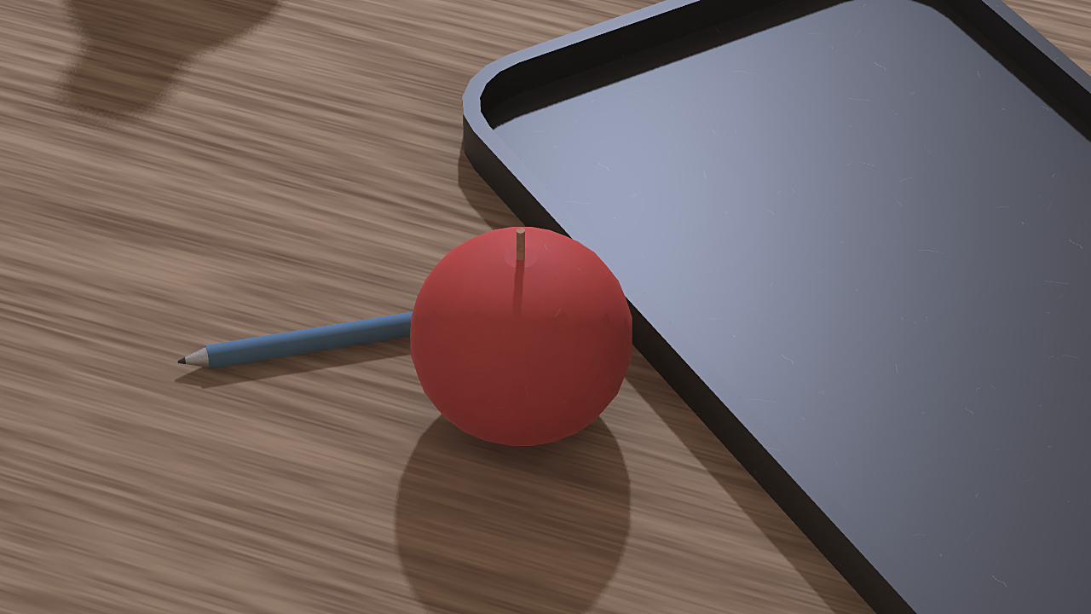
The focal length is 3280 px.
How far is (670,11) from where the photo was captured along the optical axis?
1.12 m

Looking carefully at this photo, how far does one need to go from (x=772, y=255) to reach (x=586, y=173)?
72 millimetres

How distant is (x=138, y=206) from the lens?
106.1 cm

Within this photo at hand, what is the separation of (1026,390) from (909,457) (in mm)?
48

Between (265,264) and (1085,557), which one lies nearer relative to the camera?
(1085,557)

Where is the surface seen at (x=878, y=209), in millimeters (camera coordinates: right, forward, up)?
(107, 1055, 31)

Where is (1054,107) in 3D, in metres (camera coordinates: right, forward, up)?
(0.170, 1.096, 0.067)

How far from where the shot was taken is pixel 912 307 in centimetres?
101.8

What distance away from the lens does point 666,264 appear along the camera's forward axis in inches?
40.71

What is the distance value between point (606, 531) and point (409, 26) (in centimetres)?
25.7

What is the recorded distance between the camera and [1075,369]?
1.00 meters

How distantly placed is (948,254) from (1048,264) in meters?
0.03

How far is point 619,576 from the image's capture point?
3.065ft

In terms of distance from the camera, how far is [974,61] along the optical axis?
1.11m

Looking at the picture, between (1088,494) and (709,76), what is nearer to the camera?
(1088,494)

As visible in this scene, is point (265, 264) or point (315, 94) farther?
point (315, 94)

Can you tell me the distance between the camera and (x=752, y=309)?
1.02 m
